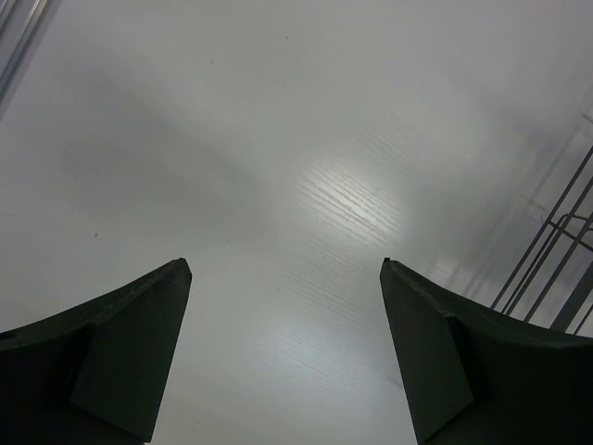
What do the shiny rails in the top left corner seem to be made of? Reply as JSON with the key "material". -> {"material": "metal"}
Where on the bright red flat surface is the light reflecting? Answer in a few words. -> The surface is pale grey, not red.
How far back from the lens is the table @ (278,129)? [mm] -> 313 mm
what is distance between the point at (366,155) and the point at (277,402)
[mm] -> 256 mm
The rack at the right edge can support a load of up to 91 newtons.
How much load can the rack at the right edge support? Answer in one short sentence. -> It can support up to 91 newtons.
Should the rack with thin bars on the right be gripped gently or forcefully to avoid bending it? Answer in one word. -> Gently
